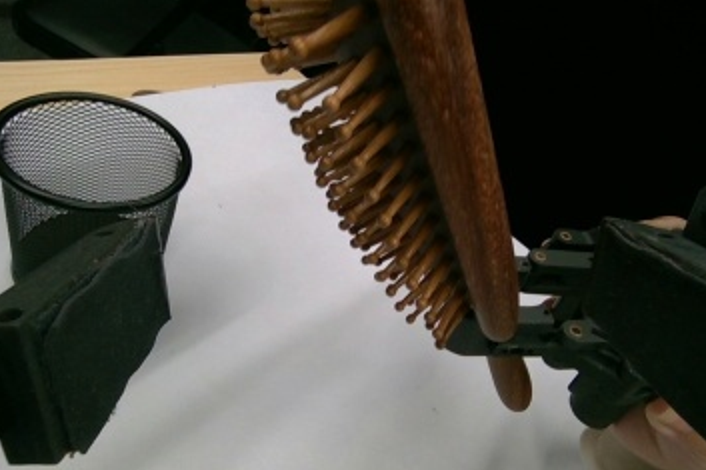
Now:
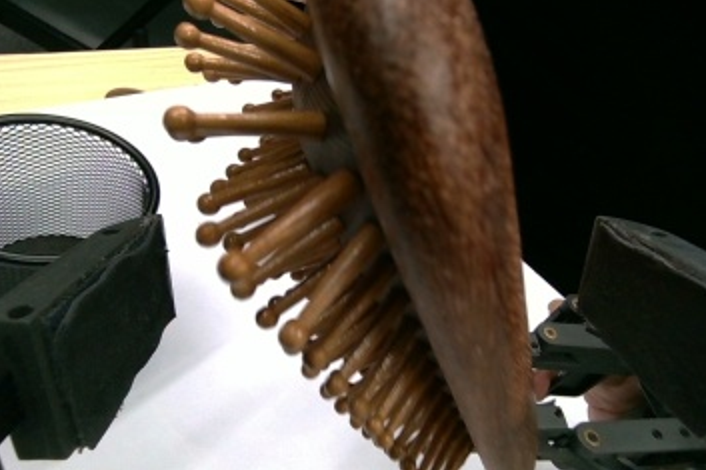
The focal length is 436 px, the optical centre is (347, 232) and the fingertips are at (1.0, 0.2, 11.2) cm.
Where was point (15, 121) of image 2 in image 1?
[65, 97]
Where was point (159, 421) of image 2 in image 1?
[188, 375]
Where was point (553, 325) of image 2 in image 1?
[543, 250]
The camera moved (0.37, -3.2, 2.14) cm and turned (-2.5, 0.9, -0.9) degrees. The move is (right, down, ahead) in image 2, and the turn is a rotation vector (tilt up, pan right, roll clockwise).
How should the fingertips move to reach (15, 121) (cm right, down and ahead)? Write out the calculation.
Match in image 1: (65, 97)
Lens distortion: small
Corrected for the turn = (65, 97) rotated by (2.5, -0.9, 0.9) degrees = (53, 70)
Shift in y = 70 - 121 = -51 px
Pixels from centre = 70 - 232 = -162 px
Depth = (focal length × move down - pixels from centre × move ahead) / shift = (436 × (-3.2) - (-162) × 2.14) / (-51) = (-1395.2 - (-346.68)) / (-51) = -1048.52 / (-51) = 20.6 cm
Right of the camera ≈ -15.9 cm
Down from the camera ≈ -5.3 cm
Offset = (right, down, depth) - fingertips = (-15.9, -5.3, 20.6) - (1.0, 0.2, 11.2) = (-16.9, -5.5, 9.4) cm
Between the fingers? no
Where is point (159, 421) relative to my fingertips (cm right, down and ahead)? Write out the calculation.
Match in image 1: (188, 375)
Lens distortion: small
Corrected for the turn = (188, 375) rotated by (2.5, -0.9, 0.9) degrees = (180, 352)
Shift in y = 352 - 421 = -69 px
Pixels from centre = 352 - 232 = 120 px
Depth = (focal length × move down - pixels from centre × move ahead) / shift = (436 × (-3.2) - 120 × 2.14) / (-69) = (-1395.2 - 256.8) / (-69) = -1652 / (-69) = 23.9 cm
Right of the camera ≈ -10.5 cm
Down from the camera ≈ 10.4 cm
Offset = (right, down, depth) - fingertips = (-10.5, 10.4, 23.9) - (1.0, 0.2, 11.2) = (-11.5, 10.2, 12.7) cm
Between the fingers? no
